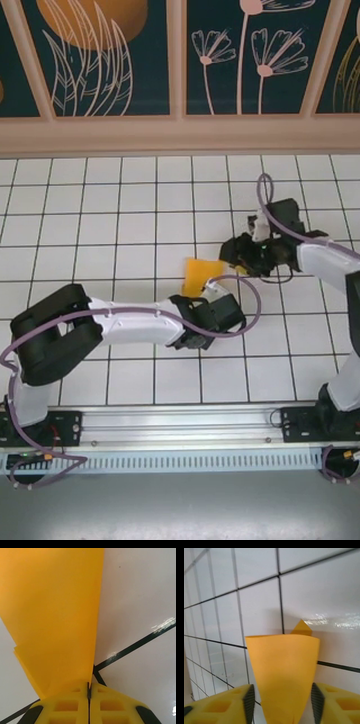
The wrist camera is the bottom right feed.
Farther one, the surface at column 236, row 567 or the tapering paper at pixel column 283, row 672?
My answer is the surface at column 236, row 567.
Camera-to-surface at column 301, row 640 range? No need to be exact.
I'd say 6 in.
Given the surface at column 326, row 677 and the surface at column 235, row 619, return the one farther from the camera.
Farther: the surface at column 235, row 619
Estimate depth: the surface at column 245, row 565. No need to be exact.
The depth is 9 in.
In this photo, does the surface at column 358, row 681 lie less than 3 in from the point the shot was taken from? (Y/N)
N.
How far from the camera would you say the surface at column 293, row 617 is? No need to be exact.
The camera is 7 in from the surface at column 293, row 617.
